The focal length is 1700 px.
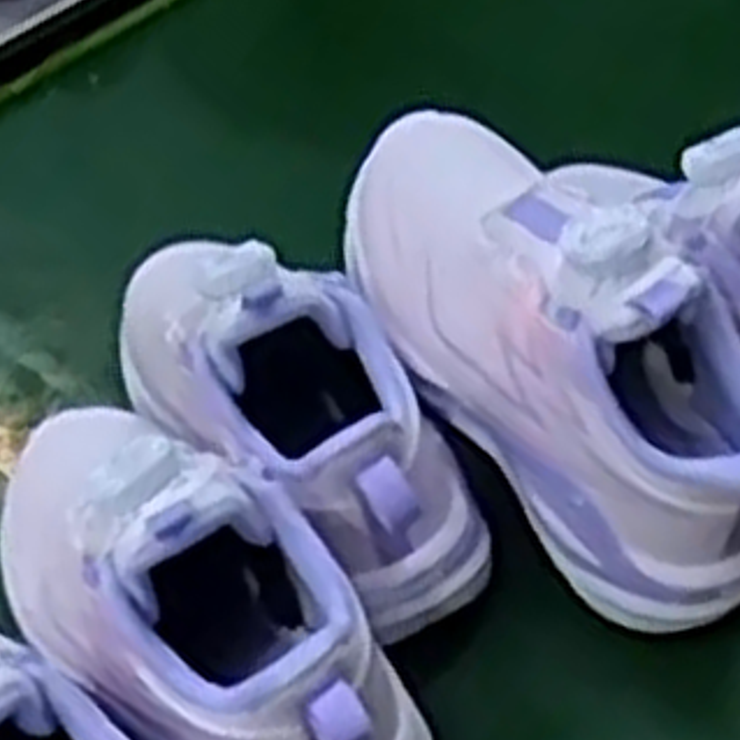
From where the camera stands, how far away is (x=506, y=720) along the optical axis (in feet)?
1.811

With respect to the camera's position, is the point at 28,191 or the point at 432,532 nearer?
the point at 432,532

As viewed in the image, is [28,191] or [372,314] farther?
[28,191]

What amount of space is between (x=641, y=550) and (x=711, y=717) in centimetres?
5.7

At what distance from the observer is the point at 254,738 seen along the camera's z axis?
48.0 cm

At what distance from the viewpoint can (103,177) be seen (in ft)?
2.704

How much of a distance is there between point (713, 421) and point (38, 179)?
40.2 cm

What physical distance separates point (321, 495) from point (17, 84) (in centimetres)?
40.4

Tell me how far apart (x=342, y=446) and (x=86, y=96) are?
0.404 meters

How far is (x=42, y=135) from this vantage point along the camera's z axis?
0.850 meters

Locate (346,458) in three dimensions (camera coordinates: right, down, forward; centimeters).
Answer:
(-0.7, 2.7, 52.6)

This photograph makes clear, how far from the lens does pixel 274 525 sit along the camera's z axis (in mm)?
517

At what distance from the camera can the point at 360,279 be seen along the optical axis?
607mm

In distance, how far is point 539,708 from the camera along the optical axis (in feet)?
1.815

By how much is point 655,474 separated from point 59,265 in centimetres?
33.6

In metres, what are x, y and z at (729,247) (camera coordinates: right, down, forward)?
(0.120, -0.041, 0.560)

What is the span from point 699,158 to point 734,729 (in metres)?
0.190

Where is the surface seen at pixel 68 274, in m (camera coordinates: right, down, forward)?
(-0.130, -0.042, 0.745)

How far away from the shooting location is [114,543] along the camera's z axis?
50.3 cm

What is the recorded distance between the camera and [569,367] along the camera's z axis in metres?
0.520
